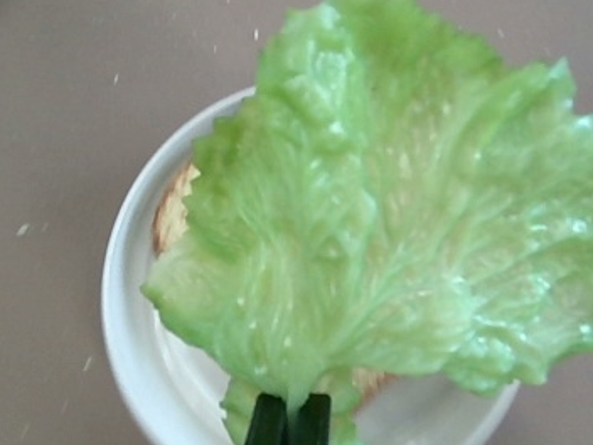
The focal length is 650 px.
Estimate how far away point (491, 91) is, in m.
0.143
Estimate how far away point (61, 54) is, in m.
0.344
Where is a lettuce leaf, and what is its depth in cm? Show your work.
Position in the image: (405, 208)
Endpoints: (183, 340), (572, 97)
Apparent size = sqrt((572 - 183)^2 + (340 - 97)^2) = 459 px
Physical size ≈ 10.7 cm
Distance from the camera = focal length * physical size / apparent size = 650 * 10.7 / 459 = 15.2 cm
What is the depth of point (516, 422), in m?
0.308
